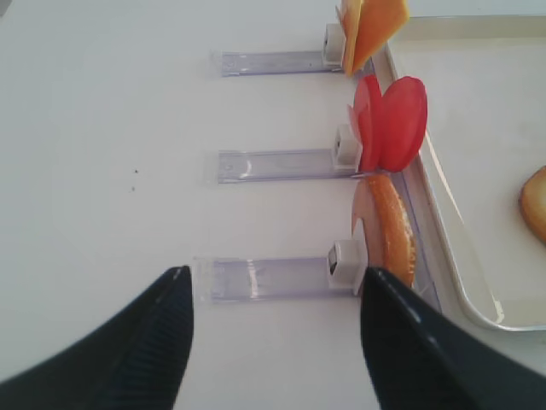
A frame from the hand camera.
Q1. what depth is the spot at (396,270) at
Options: 24.1 centimeters | 111.5 centimeters | 51.9 centimeters
A1. 24.1 centimeters

Q2. Work out whether the spot at (220,20) or the spot at (222,373) is the more distant one.
Options: the spot at (220,20) | the spot at (222,373)
A2. the spot at (220,20)

Q3. how far away is the spot at (409,330) from the camera in this shot
Options: 8.3 centimeters | 23.2 centimeters | 38.8 centimeters | 13.9 centimeters
A3. 8.3 centimeters

Q4. What's the camera depth reading for the spot at (447,14)?
Options: 17.4 centimeters | 25.3 centimeters | 53.2 centimeters | 36.7 centimeters
A4. 53.2 centimeters

